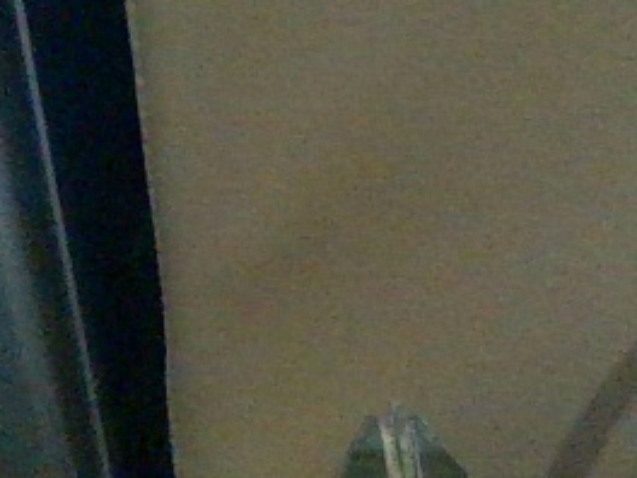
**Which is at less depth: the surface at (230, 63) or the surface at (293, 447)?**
the surface at (230, 63)

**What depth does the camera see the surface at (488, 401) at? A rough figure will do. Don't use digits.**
thirty-one centimetres

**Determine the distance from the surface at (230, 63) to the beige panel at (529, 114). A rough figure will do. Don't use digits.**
eight centimetres

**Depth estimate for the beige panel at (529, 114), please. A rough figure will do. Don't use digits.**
twenty-five centimetres

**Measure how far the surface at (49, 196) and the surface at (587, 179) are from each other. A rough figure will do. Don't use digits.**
fifteen centimetres

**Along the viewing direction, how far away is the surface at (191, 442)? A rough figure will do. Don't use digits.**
thirty-three centimetres

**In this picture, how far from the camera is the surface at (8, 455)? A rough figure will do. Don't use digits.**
thirty centimetres

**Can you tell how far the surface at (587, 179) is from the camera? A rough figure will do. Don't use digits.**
twenty-six centimetres

